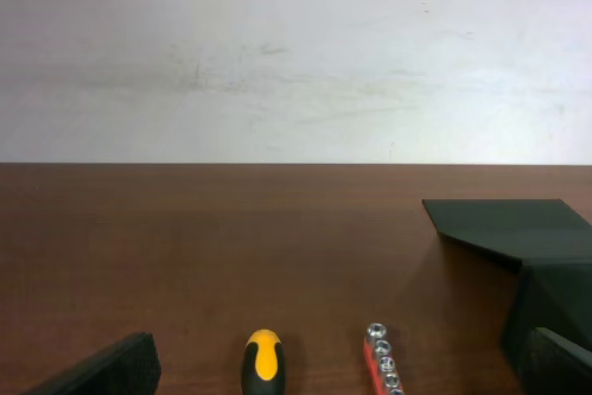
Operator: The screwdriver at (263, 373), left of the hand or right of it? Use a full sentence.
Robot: Relative to the gripper, the screwdriver at (263, 373) is on the left.
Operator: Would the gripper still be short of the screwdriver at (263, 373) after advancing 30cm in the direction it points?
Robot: no
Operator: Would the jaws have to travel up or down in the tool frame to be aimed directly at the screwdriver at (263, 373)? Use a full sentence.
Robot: In gripper coordinates, the vertical direction toward the screwdriver at (263, 373) is down.
